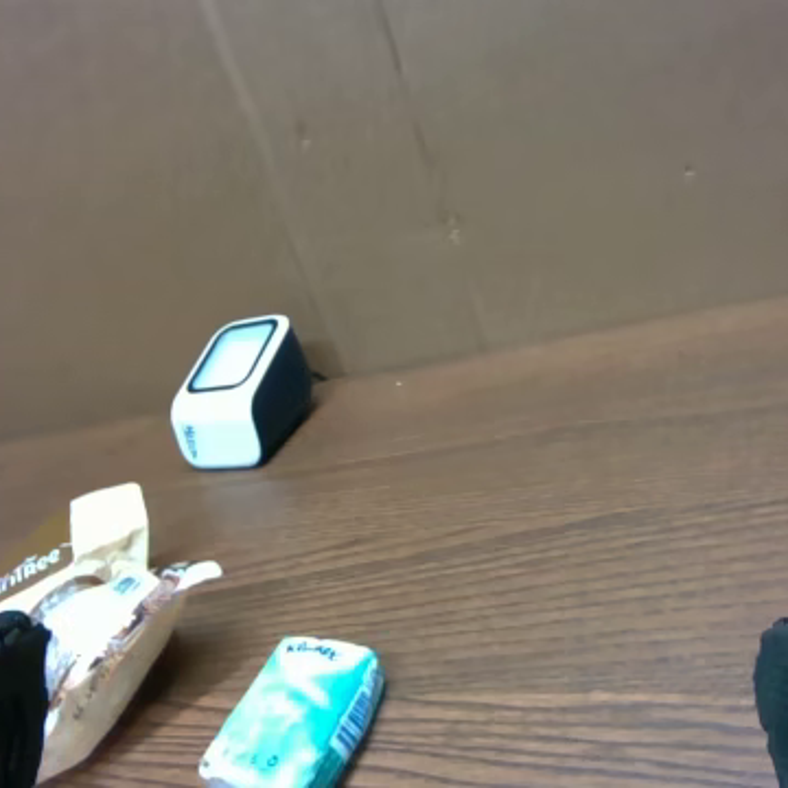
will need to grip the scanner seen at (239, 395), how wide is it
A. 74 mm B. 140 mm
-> B
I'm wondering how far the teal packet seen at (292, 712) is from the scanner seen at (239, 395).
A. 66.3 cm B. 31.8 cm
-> B
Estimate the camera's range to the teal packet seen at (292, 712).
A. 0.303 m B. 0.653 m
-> A
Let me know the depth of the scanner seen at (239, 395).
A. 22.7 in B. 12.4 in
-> A
